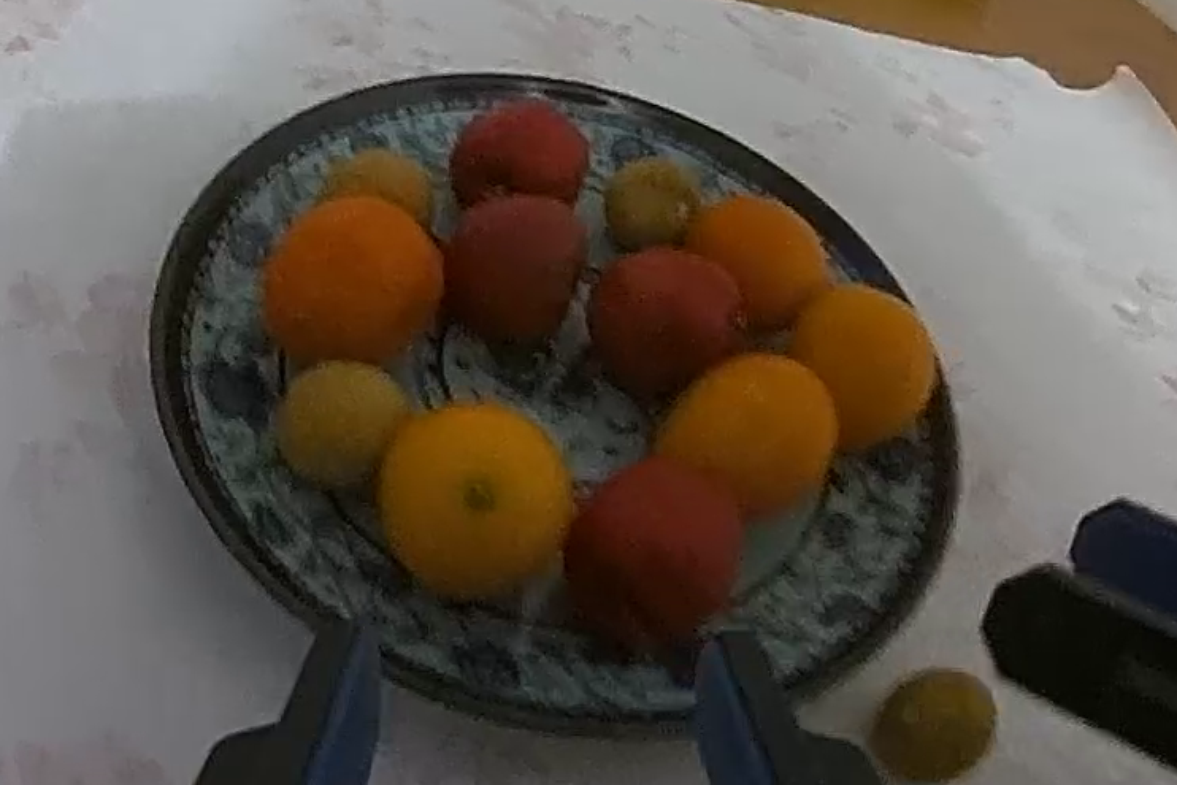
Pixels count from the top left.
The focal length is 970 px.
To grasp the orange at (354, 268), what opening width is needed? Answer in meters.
About 0.034 meters.
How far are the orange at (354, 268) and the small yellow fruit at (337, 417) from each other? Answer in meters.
About 0.029 meters.
